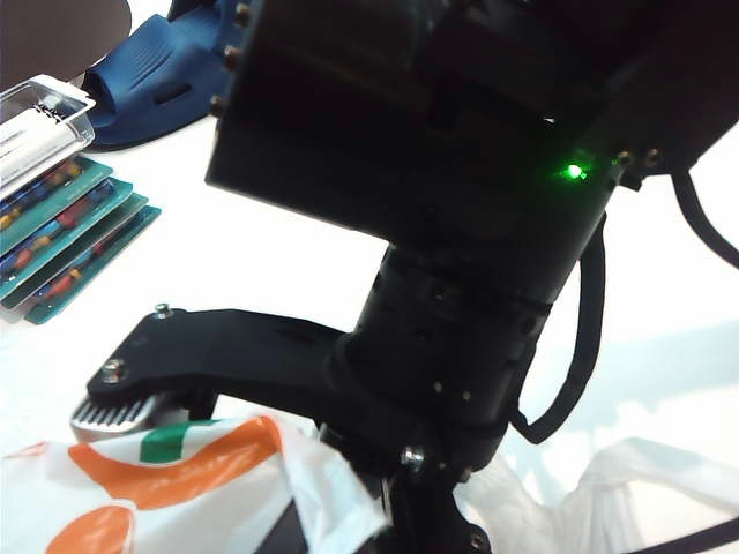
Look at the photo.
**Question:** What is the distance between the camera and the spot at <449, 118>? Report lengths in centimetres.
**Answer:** I'd estimate 11.7 centimetres.

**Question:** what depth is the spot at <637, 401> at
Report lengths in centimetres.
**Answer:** Close to 28.4 centimetres.

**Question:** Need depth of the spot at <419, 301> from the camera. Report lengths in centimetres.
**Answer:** Close to 15.1 centimetres.

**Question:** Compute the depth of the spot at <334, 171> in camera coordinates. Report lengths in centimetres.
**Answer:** Approximately 12.1 centimetres.

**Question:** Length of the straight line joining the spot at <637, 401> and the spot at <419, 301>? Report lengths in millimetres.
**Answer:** Roughly 193 millimetres.

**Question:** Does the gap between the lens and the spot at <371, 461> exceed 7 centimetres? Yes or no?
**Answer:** yes

